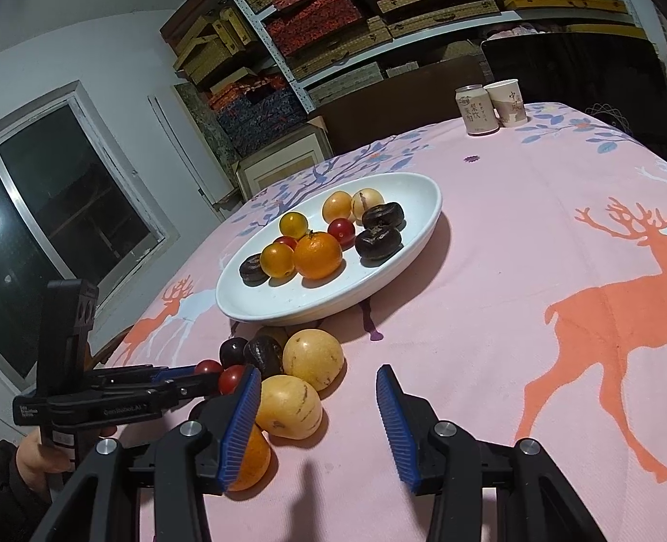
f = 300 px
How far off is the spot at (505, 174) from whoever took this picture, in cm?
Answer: 30.3 centimetres
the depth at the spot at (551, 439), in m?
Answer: 0.092 metres
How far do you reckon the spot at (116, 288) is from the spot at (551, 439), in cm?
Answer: 156.3 centimetres
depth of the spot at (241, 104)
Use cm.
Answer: 154.3 centimetres
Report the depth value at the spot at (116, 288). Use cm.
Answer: 115.6 centimetres
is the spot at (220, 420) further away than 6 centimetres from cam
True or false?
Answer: True
